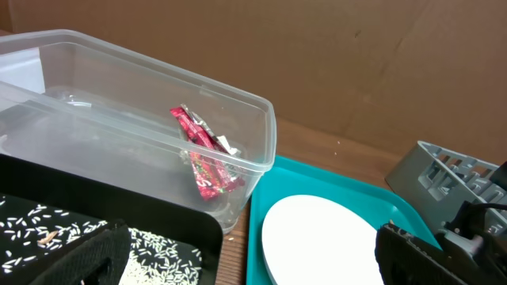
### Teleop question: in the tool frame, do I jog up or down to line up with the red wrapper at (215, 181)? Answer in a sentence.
In gripper coordinates, pointing straight at the red wrapper at (215, 181) requires the gripper to move down.

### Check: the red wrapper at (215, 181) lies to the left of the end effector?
yes

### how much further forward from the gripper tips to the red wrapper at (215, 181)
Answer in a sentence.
Counting only the direction the gripper points, the red wrapper at (215, 181) is ahead of the jaw tips by 140 mm.

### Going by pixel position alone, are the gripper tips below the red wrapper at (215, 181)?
Yes.

